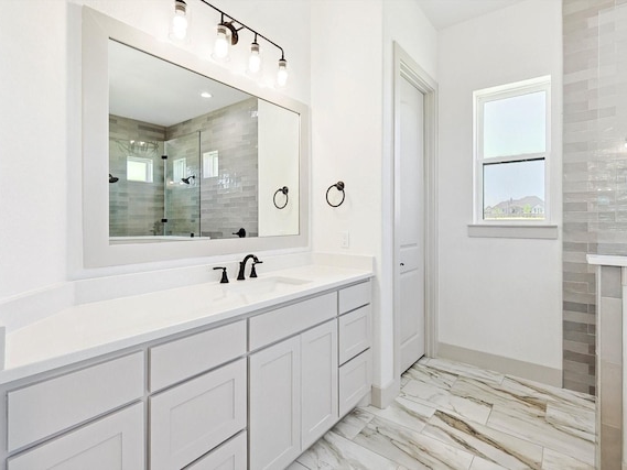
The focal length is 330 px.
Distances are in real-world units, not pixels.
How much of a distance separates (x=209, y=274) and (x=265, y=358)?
642 millimetres

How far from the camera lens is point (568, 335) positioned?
2328mm

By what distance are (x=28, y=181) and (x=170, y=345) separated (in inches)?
30.2

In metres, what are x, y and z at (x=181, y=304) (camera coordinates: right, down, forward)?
(-0.53, 0.28, 1.35)

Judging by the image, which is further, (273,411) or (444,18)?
(444,18)

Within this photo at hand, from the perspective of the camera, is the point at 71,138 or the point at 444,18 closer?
the point at 71,138

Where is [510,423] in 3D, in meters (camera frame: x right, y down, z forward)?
(1.22, 1.16, 1.95)

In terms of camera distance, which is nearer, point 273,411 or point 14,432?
point 14,432

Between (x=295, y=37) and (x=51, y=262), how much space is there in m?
2.05

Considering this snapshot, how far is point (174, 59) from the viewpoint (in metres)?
1.68

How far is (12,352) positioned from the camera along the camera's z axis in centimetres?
86

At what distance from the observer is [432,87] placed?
9.21ft

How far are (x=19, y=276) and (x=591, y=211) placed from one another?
3115 millimetres

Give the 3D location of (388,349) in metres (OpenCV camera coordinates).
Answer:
(0.52, 0.79, 2.23)

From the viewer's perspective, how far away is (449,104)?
2856 millimetres

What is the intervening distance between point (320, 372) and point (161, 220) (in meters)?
1.12

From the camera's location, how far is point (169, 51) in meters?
1.65

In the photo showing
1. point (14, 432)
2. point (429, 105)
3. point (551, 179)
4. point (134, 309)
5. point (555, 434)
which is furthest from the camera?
point (429, 105)

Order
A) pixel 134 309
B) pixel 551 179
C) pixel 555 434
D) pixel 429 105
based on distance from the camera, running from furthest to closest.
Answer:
pixel 429 105
pixel 551 179
pixel 555 434
pixel 134 309

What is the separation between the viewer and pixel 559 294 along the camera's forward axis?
237 centimetres

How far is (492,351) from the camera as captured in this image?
2660 mm

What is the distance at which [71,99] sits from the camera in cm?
134

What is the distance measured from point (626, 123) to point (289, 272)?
2.34 meters
